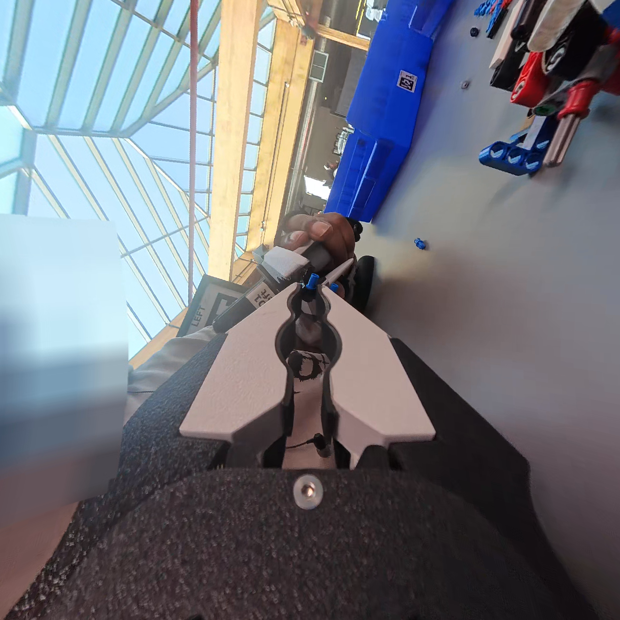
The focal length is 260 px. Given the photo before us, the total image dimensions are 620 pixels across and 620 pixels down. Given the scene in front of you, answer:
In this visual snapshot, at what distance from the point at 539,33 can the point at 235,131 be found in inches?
224.14

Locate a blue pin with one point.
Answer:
[312, 281]

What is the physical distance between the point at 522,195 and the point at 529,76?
0.04m

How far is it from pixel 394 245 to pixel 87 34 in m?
5.99

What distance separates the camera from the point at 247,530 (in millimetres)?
45

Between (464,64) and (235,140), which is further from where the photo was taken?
(235,140)

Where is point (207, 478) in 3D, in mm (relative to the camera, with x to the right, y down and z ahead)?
(-20, 33, 51)

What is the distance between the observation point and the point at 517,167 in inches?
4.38

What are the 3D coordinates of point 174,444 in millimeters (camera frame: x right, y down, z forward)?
(-32, 32, 61)

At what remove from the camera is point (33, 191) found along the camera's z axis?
3757mm

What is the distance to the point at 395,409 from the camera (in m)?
0.07

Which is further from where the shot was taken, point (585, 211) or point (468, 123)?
point (468, 123)

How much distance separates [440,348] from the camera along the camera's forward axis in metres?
0.14

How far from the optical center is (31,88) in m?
3.49

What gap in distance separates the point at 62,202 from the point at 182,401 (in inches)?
236.78

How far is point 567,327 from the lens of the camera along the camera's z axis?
79 mm

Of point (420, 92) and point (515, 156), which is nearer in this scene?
point (515, 156)

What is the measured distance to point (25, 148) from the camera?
3615mm
